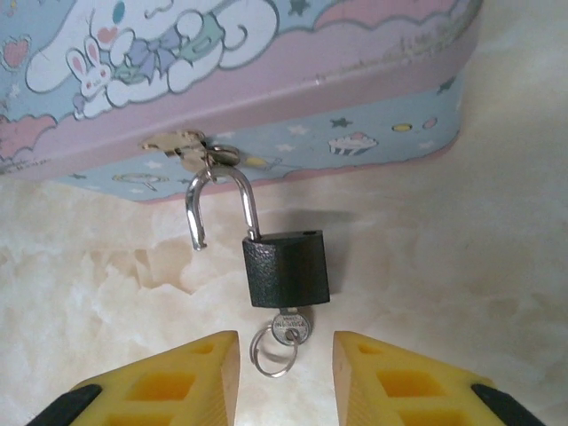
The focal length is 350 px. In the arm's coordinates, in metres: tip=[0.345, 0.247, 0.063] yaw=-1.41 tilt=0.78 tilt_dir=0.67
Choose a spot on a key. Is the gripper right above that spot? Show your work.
Key: at (290, 327)
Where the gripper would land: (342, 329)
Offset right in the picture ≈ -0.021 m
Offset up in the picture ≈ 0.000 m
Picture right, in the arm's axes = (cos(yaw), sin(yaw)) = (cos(-1.41), sin(-1.41)) = (0.160, -0.987)
Picture up, in the arm's axes = (-sin(yaw), cos(yaw)) = (0.987, 0.160)
Move = offset right × picture right + offset up × picture up = -0.021 × (0.160, -0.987) + 0.000 × (0.987, 0.160) = (-0.003, 0.021) m
Goal = tip + move = (0.345, 0.247) + (-0.003, 0.021) = (0.342, 0.268) m
Distance to move = √((-0.003)² + 0.021²) = 0.021 m
Lined up (within 0.02 m)? 0.021 ≥ 0.02, so no
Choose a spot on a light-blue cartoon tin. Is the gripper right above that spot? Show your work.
Light-blue cartoon tin: at (267, 98)
Where the gripper would land: (342, 329)
Offset right in the picture ≈ 0.006 m (measured in the arm's xy plane; from this camera angle, the point appears left of the landing spot)
Offset up in the picture ≈ 0.061 m
Picture right, in the arm's axes = (cos(yaw), sin(yaw)) = (cos(-1.41), sin(-1.41)) = (0.160, -0.987)
Picture up, in the arm's axes = (-sin(yaw), cos(yaw)) = (0.987, 0.160)
Move = offset right × picture right + offset up × picture up = 0.006 × (0.160, -0.987) + 0.061 × (0.987, 0.160) = (0.061, 0.004) m
Goal = tip + move = (0.345, 0.247) + (0.061, 0.004) = (0.406, 0.251) m
Distance to move = √(0.061² + 0.004²) = 0.061 m
Lined up (within 0.02 m)? 0.061 ≥ 0.02, so no
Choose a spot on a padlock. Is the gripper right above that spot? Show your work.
Padlock: at (286, 269)
Where the gripper would land: (342, 329)
Offset right in the picture ≈ -0.014 m
Offset up in the picture ≈ 0.024 m
Picture right, in the arm's axes = (cos(yaw), sin(yaw)) = (cos(-1.41), sin(-1.41)) = (0.160, -0.987)
Picture up, in the arm's axes = (-sin(yaw), cos(yaw)) = (0.987, 0.160)
Move = offset right × picture right + offset up × picture up = -0.014 × (0.160, -0.987) + 0.024 × (0.987, 0.160) = (0.021, 0.018) m
Goal = tip + move = (0.345, 0.247) + (0.021, 0.018) = (0.366, 0.265) m
Distance to move = √(0.021² + 0.018²) = 0.028 m
Lined up (within 0.02 m)? 0.028 ≥ 0.02, so no
